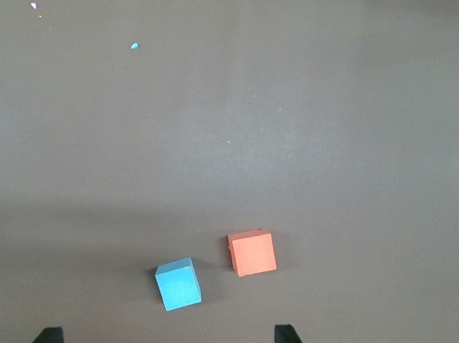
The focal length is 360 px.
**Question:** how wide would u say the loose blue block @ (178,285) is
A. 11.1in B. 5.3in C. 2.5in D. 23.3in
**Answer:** C. 2.5in

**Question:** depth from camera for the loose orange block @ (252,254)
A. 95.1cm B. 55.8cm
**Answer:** B. 55.8cm

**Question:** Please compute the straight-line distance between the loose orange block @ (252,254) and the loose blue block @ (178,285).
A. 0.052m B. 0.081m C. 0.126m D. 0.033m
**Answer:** C. 0.126m

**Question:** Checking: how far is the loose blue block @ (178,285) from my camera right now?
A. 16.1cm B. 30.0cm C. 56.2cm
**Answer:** C. 56.2cm

